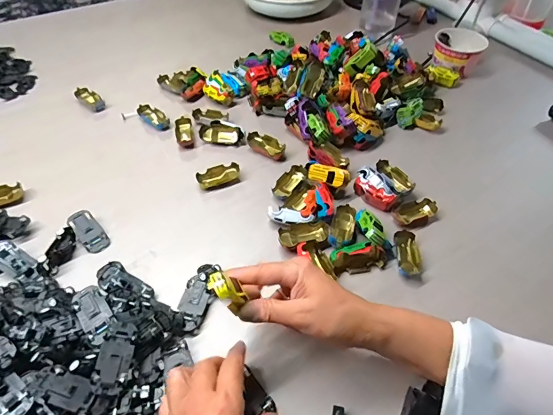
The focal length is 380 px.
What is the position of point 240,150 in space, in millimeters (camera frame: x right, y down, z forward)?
(-59, -94, 617)

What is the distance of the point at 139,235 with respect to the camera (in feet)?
1.653

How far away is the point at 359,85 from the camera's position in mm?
666

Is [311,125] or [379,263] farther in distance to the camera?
[311,125]

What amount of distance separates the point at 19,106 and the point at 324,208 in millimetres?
592

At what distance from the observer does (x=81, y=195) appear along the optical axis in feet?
1.772

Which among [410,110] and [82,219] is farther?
[410,110]

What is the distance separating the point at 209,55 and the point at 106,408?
72.5 cm

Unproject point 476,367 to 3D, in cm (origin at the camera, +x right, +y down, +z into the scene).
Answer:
(16.9, 13.5, 31.4)

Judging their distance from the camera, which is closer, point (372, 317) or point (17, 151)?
point (372, 317)

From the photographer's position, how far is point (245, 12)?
3.101 feet

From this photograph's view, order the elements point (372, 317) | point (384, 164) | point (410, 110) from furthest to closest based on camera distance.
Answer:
point (410, 110), point (384, 164), point (372, 317)

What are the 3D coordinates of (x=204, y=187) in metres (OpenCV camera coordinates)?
(-0.106, -0.030, 0.557)

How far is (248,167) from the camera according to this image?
59.1cm

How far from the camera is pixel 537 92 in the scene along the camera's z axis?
0.713 m

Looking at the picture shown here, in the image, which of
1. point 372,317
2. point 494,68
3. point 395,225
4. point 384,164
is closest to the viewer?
point 372,317

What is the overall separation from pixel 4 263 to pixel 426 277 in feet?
1.678

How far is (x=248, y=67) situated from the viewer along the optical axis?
0.704m

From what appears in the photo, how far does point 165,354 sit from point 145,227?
19.0 centimetres

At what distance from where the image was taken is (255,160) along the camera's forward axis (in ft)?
1.976

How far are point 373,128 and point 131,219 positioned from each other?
0.393 metres

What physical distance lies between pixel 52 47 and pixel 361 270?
83.4 centimetres

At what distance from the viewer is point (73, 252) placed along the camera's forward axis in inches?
18.97
